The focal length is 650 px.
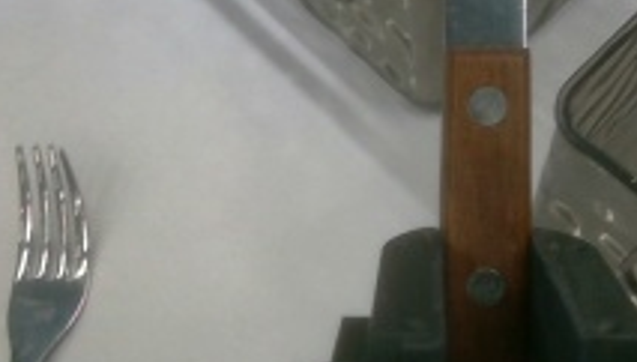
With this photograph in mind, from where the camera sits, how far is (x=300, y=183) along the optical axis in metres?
0.22

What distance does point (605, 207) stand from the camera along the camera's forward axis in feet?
0.46

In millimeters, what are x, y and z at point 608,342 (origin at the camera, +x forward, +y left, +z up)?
(63, -30, -17)

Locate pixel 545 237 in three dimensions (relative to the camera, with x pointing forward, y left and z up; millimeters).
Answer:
(84, -31, -8)

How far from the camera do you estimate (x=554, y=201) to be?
0.528 feet

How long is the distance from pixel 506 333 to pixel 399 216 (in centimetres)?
13.1

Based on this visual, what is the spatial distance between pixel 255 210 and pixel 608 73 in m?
0.12

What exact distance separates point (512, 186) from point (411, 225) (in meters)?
0.13

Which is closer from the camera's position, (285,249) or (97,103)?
(285,249)

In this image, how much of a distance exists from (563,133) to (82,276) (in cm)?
16.1

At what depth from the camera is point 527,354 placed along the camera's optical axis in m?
0.08

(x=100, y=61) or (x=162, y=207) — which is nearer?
(x=162, y=207)

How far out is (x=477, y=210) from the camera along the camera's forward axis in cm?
8.2

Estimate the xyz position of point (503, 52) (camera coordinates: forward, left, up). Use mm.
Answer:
(84, -24, 17)

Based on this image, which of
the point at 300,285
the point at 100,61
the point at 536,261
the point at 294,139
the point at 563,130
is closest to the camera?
the point at 536,261

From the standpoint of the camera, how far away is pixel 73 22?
0.866ft

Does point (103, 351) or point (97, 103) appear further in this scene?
point (97, 103)

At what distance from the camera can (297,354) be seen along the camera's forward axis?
201 millimetres

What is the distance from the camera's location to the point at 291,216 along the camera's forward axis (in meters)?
0.22

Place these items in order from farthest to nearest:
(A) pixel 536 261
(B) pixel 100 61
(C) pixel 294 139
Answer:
(B) pixel 100 61, (C) pixel 294 139, (A) pixel 536 261

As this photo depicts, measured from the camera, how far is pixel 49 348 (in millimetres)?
214

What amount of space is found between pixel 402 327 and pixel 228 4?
0.680 feet

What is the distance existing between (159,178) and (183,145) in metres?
0.01
